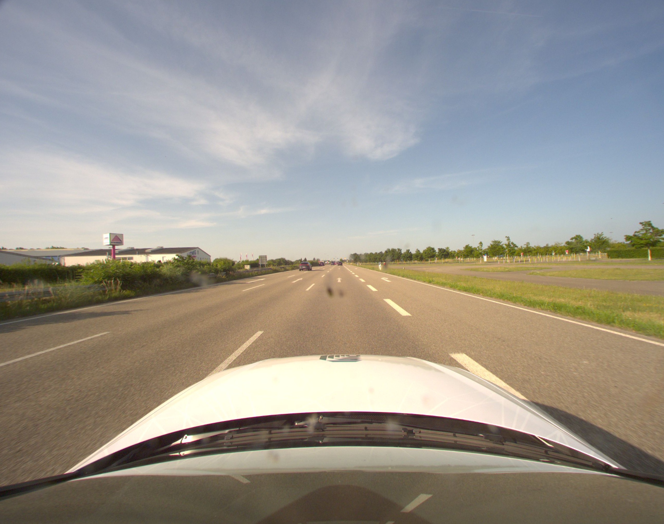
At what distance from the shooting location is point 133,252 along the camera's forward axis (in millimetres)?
77124

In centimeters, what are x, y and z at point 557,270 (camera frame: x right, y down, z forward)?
(2753, 126, 3105)

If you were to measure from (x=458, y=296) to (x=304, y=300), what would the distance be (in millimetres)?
6324

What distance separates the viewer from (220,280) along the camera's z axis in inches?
790

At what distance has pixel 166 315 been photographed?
24.1ft

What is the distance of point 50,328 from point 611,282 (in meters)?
30.8

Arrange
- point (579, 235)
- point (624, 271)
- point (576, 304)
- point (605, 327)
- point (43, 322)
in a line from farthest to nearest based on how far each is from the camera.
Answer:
point (579, 235) → point (624, 271) → point (576, 304) → point (43, 322) → point (605, 327)

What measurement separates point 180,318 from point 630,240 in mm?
61835

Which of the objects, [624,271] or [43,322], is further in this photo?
[624,271]

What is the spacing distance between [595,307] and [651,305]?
1712 mm

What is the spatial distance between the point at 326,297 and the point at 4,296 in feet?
34.0

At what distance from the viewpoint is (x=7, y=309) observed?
7250mm

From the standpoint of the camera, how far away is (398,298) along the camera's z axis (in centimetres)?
990

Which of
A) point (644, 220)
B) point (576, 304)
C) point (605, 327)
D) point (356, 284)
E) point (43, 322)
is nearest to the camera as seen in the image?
point (605, 327)

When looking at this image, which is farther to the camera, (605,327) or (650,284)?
(650,284)

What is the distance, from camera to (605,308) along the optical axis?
24.4 feet

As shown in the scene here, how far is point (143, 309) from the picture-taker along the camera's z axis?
843 cm

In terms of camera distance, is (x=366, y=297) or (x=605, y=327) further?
(x=366, y=297)

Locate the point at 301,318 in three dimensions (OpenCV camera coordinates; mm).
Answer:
(-962, 1552, 6708)

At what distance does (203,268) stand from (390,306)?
16.2 m

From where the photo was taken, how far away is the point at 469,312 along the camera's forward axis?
23.8 feet

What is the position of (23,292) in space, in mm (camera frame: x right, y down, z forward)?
(-10254, 1038, 8142)

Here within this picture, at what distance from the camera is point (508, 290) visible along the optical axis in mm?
11910
